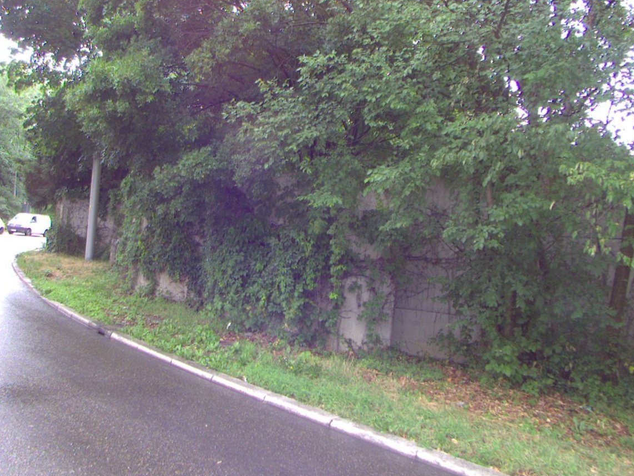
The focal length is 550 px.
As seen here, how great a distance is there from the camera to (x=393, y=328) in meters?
9.76

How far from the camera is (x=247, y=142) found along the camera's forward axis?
7418 mm

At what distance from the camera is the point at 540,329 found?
8081 mm

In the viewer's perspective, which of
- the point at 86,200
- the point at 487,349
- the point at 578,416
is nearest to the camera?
the point at 578,416

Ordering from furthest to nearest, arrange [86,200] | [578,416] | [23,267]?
[86,200] > [23,267] > [578,416]

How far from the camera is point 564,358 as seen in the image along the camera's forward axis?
814 centimetres

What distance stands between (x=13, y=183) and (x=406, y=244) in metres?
73.2

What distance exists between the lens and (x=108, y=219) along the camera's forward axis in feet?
77.6

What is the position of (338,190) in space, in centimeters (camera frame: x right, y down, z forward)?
(26, -60, 748)

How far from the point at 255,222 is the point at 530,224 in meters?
4.73

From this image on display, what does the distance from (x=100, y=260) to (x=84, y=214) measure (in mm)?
2300

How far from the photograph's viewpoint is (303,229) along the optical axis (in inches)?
361

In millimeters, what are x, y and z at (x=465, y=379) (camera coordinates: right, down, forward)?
(2154, 2015, 8423)

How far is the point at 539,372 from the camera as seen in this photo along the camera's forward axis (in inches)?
320

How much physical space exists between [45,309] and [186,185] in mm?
4983

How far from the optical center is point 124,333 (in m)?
9.32

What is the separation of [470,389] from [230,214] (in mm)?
5302

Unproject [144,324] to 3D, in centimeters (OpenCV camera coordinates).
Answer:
(-326, 158, 1003)

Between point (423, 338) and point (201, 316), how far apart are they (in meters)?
4.27

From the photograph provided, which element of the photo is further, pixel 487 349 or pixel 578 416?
pixel 487 349

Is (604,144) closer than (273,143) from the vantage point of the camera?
Yes

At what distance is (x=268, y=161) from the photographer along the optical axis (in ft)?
26.5
